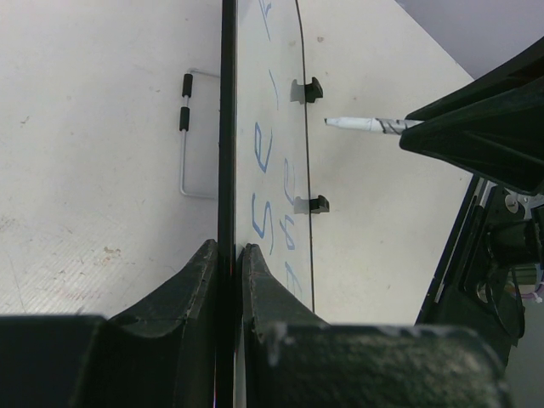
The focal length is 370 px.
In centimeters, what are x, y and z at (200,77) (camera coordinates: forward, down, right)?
(42.8, -14.8, -8.5)

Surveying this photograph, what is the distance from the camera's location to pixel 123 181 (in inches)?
14.30

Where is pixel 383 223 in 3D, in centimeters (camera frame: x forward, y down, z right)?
(49.6, 2.5, 14.6)

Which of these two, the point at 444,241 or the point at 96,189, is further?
the point at 444,241

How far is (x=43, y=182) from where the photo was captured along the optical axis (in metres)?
0.33

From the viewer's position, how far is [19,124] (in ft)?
1.09

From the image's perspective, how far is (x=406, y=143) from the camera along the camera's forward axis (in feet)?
0.78

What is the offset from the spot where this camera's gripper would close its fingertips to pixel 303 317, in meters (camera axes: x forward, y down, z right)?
(-0.073, 0.004, 0.023)

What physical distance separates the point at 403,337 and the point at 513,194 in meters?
0.69

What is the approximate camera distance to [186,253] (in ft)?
1.23

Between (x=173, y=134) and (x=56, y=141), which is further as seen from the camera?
(x=173, y=134)

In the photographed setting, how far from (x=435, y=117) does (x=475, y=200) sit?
415mm

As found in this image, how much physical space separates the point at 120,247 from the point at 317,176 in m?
0.25

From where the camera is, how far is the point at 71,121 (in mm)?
355

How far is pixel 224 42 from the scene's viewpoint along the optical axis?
0.15 metres

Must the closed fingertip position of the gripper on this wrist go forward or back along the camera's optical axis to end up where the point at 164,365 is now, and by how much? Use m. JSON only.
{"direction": "back", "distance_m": 0.100}

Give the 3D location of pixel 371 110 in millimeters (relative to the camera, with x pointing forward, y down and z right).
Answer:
(533, -132, 139)

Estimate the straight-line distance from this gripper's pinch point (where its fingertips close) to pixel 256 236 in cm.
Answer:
1.7

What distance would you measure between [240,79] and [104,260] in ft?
0.85

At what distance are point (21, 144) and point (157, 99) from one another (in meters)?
0.14

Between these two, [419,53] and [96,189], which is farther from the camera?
[419,53]

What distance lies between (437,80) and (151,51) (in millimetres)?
451

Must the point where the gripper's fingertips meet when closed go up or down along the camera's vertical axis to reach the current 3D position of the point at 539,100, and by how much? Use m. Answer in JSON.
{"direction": "up", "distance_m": 0.068}

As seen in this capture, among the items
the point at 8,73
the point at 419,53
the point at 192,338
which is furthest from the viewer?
the point at 419,53

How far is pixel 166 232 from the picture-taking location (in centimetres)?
37.0

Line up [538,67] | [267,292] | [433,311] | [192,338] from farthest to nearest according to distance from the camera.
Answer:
[433,311] → [538,67] → [267,292] → [192,338]

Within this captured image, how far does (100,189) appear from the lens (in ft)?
1.15
